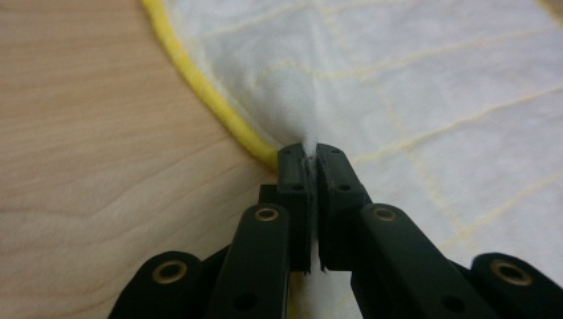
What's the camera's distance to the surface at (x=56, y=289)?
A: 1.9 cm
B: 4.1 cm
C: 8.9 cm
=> C
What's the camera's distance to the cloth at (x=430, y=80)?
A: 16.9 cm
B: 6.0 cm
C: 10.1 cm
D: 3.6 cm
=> A
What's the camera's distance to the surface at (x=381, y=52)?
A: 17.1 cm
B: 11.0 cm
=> A
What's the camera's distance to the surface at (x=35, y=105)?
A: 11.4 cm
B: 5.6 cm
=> A
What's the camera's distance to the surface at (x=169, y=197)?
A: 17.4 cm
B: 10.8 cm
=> B
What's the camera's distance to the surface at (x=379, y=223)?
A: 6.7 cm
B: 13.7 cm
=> A
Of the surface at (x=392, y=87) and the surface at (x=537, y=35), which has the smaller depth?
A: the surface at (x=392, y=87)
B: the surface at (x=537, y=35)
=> A
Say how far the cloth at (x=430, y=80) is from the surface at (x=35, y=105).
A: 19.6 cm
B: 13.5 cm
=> A
